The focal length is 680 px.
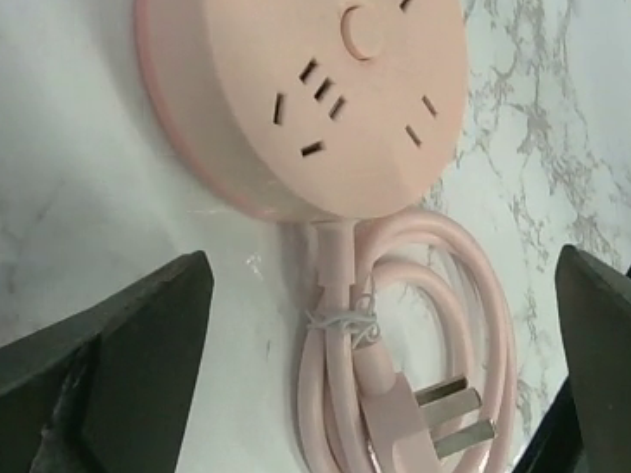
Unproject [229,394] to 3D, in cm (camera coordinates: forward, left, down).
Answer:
(18.6, 2.2, 4.1)

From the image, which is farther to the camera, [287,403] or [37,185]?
[287,403]

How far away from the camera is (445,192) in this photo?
25.2cm

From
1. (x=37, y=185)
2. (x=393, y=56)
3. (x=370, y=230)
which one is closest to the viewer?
(x=37, y=185)

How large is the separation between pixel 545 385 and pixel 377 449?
14.3 centimetres

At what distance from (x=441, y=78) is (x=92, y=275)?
4.49 inches

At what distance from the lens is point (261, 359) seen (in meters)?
0.19

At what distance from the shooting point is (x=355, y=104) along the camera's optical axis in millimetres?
176

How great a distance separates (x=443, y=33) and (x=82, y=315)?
0.14 meters

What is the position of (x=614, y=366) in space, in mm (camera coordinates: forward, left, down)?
(109, -50, 22)

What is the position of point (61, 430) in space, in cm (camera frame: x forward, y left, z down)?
(8.9, 3.1, 2.4)

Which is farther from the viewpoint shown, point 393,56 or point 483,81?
point 483,81

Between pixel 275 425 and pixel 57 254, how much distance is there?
79 mm

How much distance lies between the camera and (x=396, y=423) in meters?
0.19

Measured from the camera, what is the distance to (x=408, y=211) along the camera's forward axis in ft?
0.73

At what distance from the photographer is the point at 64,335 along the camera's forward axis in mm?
104

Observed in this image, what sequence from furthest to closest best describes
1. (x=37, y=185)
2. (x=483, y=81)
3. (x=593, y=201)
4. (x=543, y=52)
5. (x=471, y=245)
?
(x=593, y=201)
(x=543, y=52)
(x=483, y=81)
(x=471, y=245)
(x=37, y=185)

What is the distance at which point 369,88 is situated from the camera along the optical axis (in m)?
0.18

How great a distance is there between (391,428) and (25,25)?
137 mm

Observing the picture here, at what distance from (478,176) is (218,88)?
0.481 ft

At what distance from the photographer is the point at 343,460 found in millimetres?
203

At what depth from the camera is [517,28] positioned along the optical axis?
29.0cm

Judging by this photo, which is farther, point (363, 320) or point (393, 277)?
point (393, 277)
